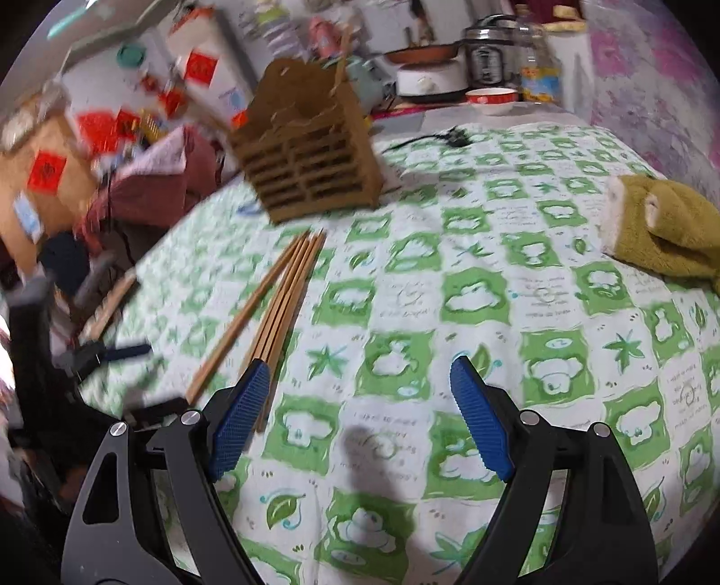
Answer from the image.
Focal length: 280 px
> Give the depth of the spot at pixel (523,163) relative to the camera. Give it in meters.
0.267m
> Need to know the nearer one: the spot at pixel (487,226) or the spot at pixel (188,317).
the spot at pixel (487,226)
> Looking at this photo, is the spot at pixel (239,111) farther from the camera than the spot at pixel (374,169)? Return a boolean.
true
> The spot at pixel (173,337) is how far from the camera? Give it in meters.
0.234m
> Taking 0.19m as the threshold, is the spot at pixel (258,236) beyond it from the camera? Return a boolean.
true
